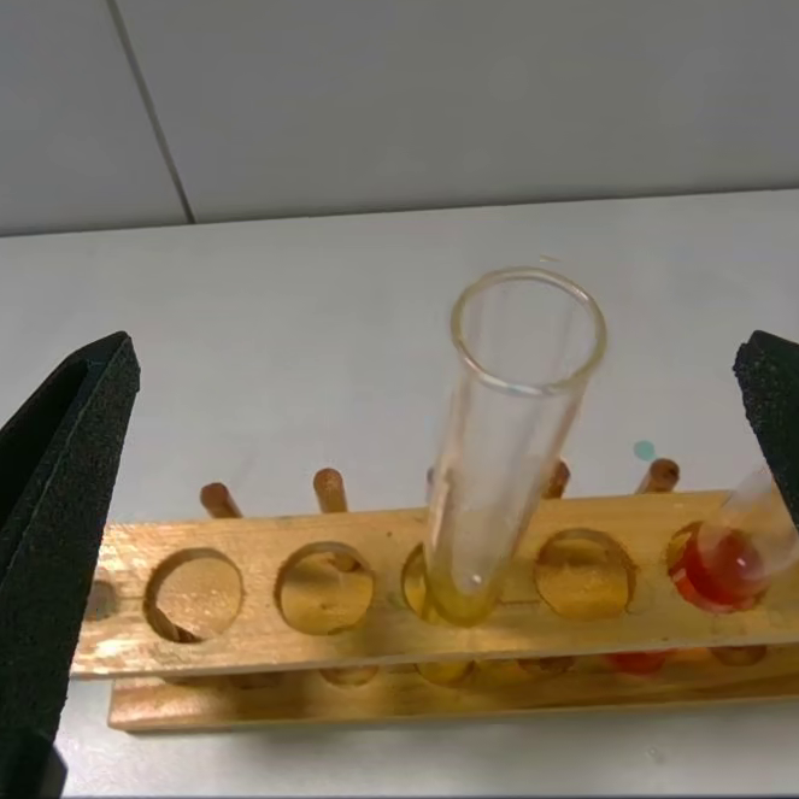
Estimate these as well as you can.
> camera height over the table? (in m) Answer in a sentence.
The camera is at 0.265 m.
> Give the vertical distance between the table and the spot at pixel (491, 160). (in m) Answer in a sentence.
Its height is 0.025 m.
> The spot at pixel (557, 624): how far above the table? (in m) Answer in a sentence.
Its height is 0.088 m.
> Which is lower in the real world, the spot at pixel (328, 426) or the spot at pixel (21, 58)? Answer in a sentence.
It's the spot at pixel (328, 426).
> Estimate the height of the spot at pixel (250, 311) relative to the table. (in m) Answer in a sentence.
Its height is 0.000 m.
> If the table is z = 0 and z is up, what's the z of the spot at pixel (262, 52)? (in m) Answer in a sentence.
Its height is 0.086 m.
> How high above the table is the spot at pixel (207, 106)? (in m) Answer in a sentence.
It's 0.064 m up.
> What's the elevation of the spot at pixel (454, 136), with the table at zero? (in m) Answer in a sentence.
It's 0.040 m up.
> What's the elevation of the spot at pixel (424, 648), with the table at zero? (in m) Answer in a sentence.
Its height is 0.088 m.
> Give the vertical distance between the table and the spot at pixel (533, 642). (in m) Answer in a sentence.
It's 0.088 m up.
